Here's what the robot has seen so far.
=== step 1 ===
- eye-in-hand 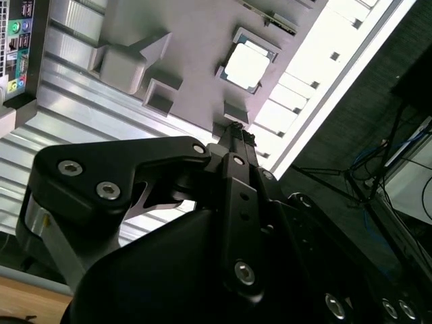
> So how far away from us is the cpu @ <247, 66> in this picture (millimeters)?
313mm
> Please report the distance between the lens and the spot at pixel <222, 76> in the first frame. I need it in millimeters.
322mm
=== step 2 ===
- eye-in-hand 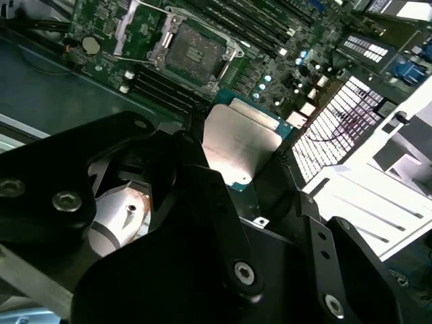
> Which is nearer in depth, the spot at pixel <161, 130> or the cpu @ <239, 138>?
the spot at pixel <161, 130>
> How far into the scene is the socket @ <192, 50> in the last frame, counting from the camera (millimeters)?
320mm
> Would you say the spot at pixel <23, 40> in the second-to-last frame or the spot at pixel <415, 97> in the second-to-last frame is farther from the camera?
the spot at pixel <415, 97> in the second-to-last frame
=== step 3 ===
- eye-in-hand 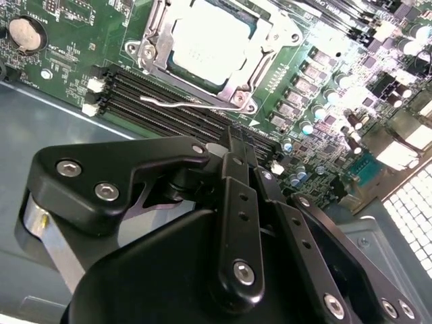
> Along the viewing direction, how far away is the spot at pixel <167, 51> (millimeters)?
176mm
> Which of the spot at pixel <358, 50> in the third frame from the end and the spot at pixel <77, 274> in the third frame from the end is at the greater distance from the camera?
the spot at pixel <358, 50> in the third frame from the end
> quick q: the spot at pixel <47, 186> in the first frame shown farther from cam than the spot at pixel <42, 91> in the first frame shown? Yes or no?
no
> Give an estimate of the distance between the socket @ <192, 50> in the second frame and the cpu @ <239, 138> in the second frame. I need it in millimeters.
218mm
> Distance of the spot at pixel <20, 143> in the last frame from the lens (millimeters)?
164mm
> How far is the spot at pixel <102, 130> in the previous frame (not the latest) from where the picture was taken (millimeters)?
91mm
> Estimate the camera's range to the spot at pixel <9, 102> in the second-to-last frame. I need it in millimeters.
229mm
